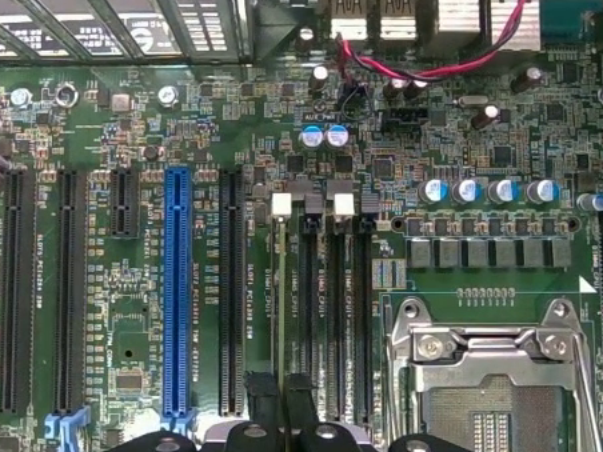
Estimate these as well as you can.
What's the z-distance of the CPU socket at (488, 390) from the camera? 20.3 centimeters
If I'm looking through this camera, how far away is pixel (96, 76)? 19.9 centimeters
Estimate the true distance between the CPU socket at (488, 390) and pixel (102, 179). 16.6 centimeters
